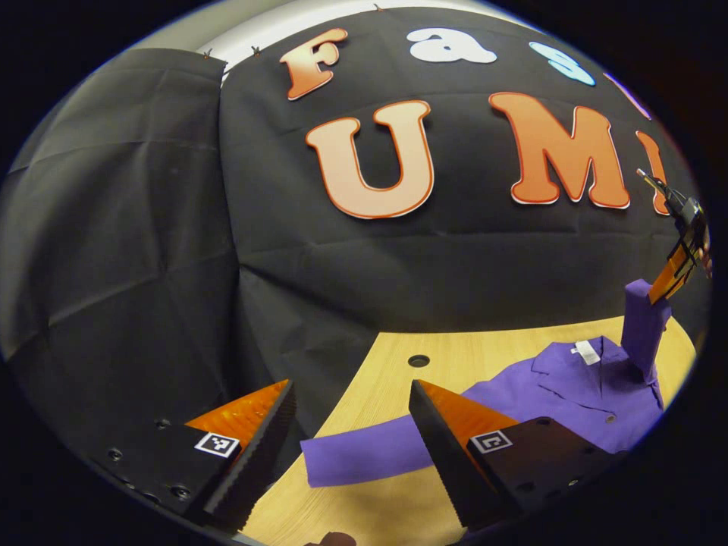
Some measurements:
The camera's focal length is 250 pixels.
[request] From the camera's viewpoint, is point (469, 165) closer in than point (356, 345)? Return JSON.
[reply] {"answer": true}
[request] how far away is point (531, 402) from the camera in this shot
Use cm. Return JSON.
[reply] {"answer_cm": 32.1}
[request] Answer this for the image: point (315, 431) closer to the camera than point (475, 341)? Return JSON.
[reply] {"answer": false}
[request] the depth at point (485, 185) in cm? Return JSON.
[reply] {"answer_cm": 49.2}
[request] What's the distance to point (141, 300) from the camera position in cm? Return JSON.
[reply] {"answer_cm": 41.6}
